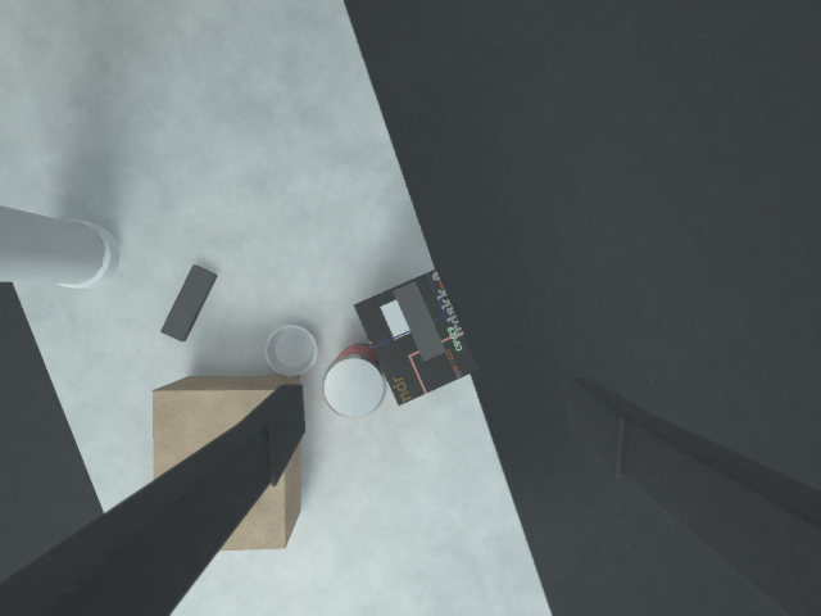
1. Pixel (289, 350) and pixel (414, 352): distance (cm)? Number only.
28
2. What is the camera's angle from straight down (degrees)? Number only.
4
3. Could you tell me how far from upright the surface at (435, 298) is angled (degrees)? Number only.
90
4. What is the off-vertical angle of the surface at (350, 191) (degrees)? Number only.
90
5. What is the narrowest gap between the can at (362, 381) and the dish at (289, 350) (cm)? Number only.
3
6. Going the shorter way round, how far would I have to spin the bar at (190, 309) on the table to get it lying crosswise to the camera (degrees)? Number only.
64
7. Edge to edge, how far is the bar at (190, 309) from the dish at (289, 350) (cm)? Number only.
10
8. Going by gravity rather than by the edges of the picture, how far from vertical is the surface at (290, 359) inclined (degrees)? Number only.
88
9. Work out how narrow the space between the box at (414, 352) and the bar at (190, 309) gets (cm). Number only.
21
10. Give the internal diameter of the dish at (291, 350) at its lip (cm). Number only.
6
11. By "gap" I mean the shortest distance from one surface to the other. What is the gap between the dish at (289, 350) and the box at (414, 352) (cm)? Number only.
9
